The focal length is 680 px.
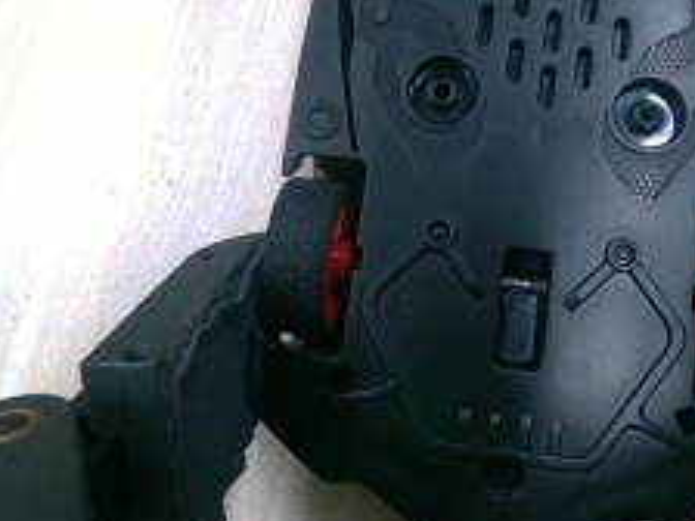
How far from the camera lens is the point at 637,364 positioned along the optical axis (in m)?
0.076

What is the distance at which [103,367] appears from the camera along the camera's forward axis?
0.221ft

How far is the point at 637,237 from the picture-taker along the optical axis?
7.8 centimetres

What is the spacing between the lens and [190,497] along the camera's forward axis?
7.0cm

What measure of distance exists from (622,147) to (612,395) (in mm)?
30

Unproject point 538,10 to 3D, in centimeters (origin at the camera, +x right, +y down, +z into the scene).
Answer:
(2.4, -3.2, 8.2)

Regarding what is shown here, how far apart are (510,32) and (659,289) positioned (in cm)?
3.7

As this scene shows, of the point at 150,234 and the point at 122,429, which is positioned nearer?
the point at 122,429

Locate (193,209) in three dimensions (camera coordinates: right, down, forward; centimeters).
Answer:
(-2.6, -0.9, 12.2)

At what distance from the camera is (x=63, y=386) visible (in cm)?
11.5

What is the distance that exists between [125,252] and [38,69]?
44 millimetres

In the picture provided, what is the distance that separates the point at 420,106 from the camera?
8.5 centimetres

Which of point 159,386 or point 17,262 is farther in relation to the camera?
point 17,262

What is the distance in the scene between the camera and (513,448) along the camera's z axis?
7.7 cm

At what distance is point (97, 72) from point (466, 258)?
89 mm

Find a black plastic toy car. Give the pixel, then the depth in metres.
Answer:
[553,165], 0.080 metres

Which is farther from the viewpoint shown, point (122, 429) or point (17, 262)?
point (17, 262)

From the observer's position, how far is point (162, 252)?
0.394ft
